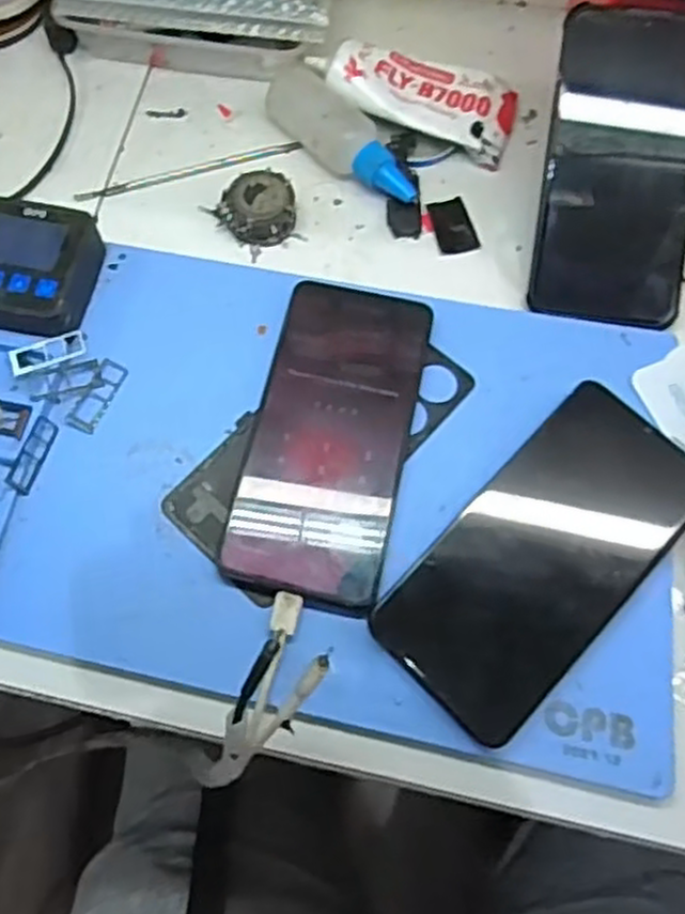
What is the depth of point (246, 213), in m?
0.453
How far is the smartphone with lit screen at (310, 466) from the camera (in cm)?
39.8
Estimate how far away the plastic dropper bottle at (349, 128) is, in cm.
47.6
